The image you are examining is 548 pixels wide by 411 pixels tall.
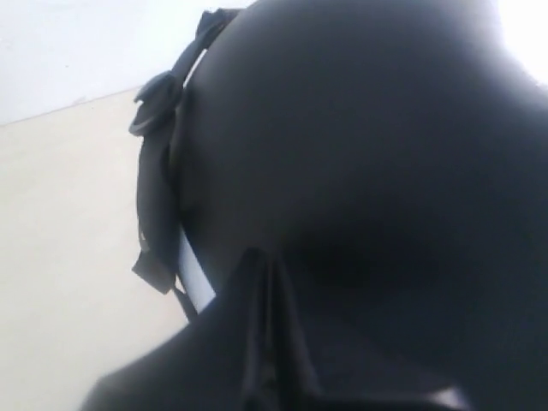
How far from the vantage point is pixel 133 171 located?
22.76 inches

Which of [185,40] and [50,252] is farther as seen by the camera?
[185,40]

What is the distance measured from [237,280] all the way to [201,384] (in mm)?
41

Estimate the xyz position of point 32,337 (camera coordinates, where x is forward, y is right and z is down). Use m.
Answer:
(0.412, -0.232, 0.147)

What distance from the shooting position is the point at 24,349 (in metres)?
0.40

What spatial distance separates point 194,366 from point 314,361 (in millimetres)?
17

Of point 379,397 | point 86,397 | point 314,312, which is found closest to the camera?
point 379,397

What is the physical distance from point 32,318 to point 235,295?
0.42 metres

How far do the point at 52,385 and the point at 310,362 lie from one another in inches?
16.52

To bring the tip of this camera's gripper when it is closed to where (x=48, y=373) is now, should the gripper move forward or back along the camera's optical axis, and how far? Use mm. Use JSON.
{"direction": "forward", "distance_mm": 277}

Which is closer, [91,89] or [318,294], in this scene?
[318,294]

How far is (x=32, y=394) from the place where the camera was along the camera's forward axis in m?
0.38

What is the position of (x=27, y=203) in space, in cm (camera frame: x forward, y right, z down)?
(50.4, -29.0, 2.0)

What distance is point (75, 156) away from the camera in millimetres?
568

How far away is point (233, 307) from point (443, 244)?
5.2cm

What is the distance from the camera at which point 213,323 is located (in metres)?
0.08

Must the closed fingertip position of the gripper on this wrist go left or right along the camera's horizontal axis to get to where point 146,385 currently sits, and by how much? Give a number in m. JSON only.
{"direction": "left", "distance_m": 0.017}

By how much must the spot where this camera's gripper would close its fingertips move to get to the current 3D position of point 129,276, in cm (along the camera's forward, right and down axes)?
(36.0, -16.3, 7.1)

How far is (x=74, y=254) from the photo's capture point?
0.48 metres

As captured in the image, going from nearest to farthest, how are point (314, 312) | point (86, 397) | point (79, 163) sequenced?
1. point (314, 312)
2. point (86, 397)
3. point (79, 163)

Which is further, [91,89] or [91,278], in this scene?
[91,89]

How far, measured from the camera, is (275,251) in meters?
0.12

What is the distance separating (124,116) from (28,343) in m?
0.35

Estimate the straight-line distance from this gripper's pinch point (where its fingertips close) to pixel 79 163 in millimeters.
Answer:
516

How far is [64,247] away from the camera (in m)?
0.48

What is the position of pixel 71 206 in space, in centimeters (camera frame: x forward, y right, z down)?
(51.7, -24.5, 2.5)

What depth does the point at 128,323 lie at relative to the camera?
1.461 ft
